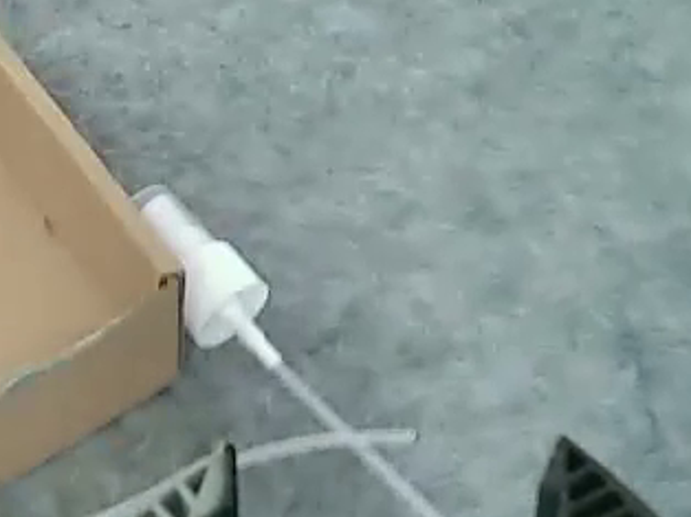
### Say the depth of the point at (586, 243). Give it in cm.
29.7

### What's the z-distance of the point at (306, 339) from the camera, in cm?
27.5

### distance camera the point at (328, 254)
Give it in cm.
28.8

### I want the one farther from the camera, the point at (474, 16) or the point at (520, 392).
point at (474, 16)

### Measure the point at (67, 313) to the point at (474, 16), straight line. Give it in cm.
16.6

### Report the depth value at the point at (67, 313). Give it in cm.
27.9

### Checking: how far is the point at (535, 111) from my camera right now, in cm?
32.1

